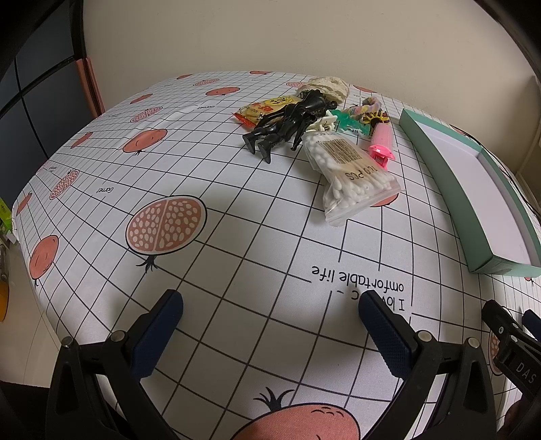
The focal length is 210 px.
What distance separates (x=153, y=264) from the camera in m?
0.13

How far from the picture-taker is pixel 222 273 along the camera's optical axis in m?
0.12

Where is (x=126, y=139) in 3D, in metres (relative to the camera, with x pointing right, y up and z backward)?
(-0.228, 0.148, -0.248)

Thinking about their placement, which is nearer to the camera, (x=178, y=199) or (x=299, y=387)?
(x=299, y=387)

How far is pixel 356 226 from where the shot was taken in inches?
5.71

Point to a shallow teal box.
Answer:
(450, 190)

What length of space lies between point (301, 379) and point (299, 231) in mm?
94

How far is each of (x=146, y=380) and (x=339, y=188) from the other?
17.2 centimetres

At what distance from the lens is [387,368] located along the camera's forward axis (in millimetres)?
86

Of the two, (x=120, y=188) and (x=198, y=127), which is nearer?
(x=120, y=188)

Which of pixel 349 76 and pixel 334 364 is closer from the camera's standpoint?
pixel 334 364

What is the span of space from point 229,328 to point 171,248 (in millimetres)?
69

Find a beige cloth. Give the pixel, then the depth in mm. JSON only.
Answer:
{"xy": [326, 88], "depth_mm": 253}

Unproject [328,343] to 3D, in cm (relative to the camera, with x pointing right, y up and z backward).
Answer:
(3.2, -6.0, -9.8)

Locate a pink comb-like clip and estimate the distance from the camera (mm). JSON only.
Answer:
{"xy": [381, 142], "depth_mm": 173}

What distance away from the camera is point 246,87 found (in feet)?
1.19

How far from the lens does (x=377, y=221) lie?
148mm

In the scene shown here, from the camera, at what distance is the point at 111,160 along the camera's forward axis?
21.5 cm

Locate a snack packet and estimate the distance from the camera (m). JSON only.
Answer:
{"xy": [265, 108], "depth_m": 0.217}

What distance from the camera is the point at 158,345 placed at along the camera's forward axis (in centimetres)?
7.4

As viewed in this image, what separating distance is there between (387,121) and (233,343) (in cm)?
29.1
